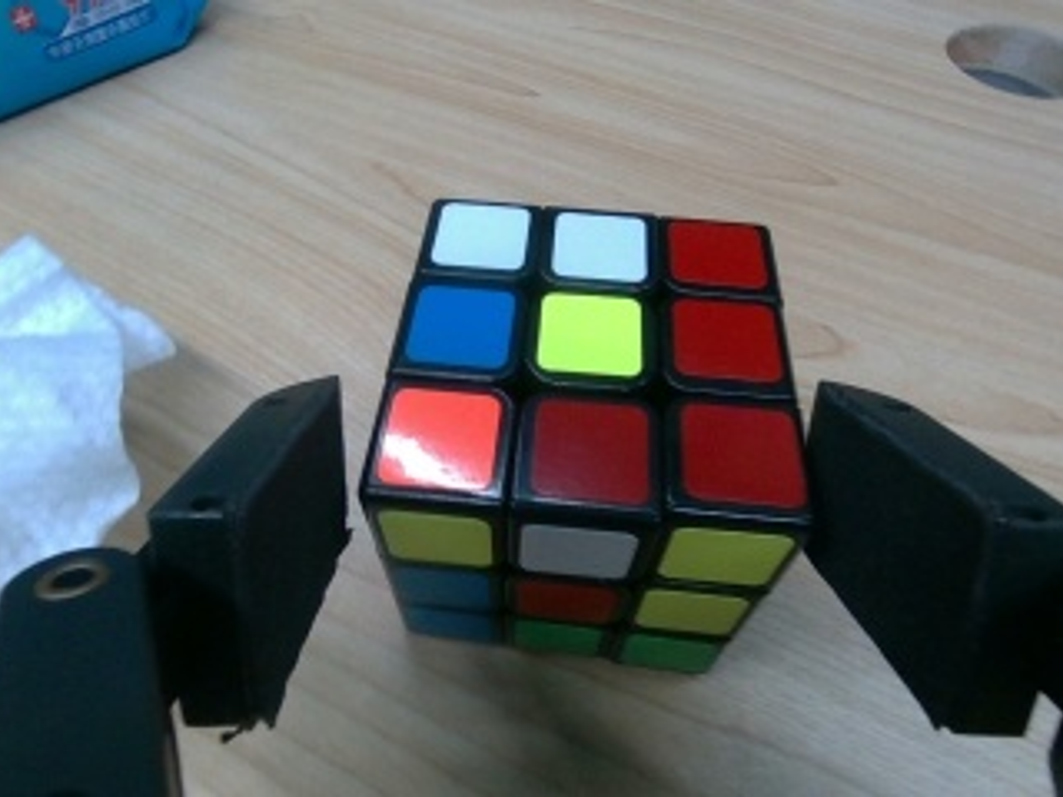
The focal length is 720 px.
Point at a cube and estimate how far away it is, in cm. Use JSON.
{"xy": [592, 413], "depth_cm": 8.5}
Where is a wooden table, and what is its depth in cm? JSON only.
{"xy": [961, 250], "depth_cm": 19.4}
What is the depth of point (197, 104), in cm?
23.5
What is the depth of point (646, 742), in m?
0.121
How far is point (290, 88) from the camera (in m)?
0.241
